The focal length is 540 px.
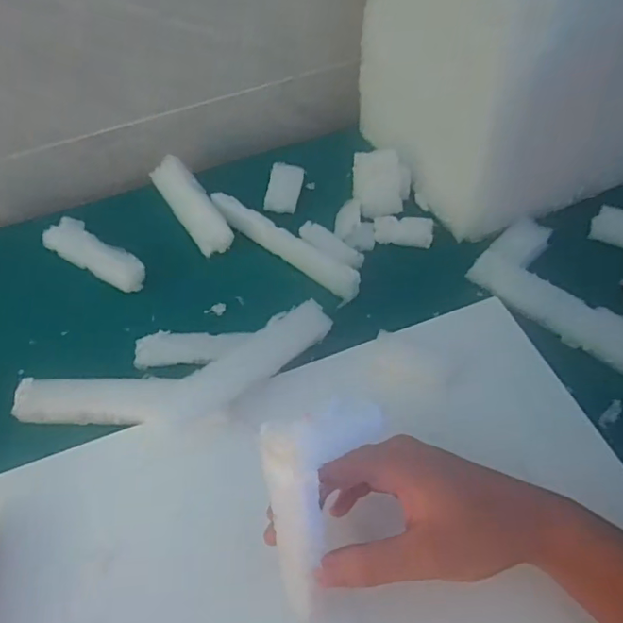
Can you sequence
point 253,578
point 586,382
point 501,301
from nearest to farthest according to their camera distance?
point 253,578 < point 586,382 < point 501,301

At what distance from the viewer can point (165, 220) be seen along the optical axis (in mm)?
534

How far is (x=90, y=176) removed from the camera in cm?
59.3

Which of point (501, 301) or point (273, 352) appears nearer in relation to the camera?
point (273, 352)

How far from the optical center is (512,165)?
1.496ft

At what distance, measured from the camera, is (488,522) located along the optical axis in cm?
27.5

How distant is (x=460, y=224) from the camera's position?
1.655ft

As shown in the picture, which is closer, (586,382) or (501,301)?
(586,382)

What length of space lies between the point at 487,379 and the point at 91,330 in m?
0.337

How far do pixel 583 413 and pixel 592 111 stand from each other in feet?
0.816

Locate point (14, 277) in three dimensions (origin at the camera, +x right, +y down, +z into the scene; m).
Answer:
(-0.282, -0.033, 0.518)

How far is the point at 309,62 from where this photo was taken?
590 mm

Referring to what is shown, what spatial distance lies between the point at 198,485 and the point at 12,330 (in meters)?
0.237

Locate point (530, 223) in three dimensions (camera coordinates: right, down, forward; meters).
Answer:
(0.204, -0.082, 0.509)

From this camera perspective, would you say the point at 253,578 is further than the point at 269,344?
No

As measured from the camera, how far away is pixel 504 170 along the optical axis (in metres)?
0.457

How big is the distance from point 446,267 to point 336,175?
0.542ft

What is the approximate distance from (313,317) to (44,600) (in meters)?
0.266

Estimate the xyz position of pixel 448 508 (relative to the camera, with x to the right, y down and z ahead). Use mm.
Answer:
(70, 100, 277)

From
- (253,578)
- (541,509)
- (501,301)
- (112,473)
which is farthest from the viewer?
(501,301)

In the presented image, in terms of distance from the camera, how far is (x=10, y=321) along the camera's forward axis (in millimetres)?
487

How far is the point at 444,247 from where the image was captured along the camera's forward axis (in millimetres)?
504
